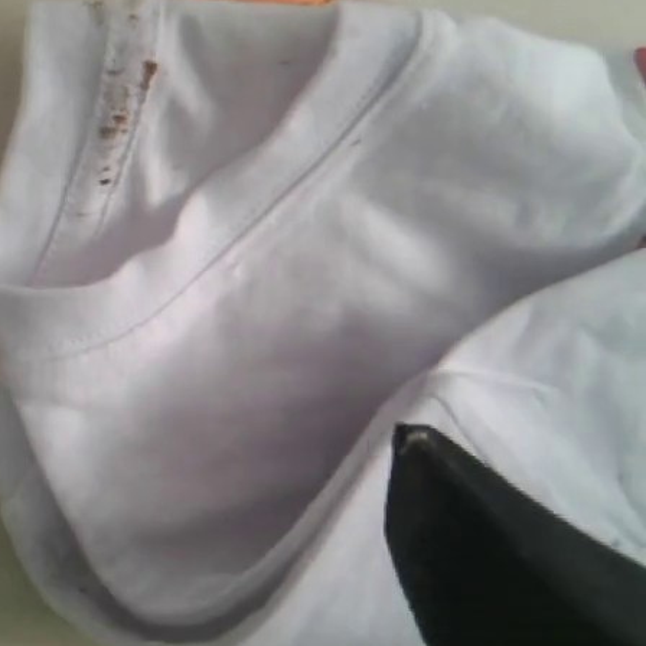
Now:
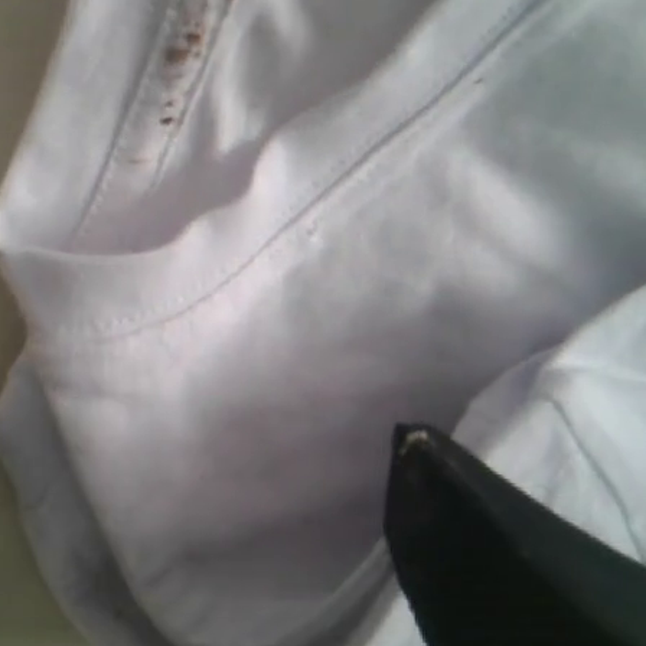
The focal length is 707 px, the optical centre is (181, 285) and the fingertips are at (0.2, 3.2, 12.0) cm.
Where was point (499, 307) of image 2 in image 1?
[397, 325]
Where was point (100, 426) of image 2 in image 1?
[58, 430]
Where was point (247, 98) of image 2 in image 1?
[170, 163]
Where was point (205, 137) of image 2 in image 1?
[138, 193]
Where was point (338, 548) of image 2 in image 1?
[263, 529]
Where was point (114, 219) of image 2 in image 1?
[66, 261]
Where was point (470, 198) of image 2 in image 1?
[364, 236]
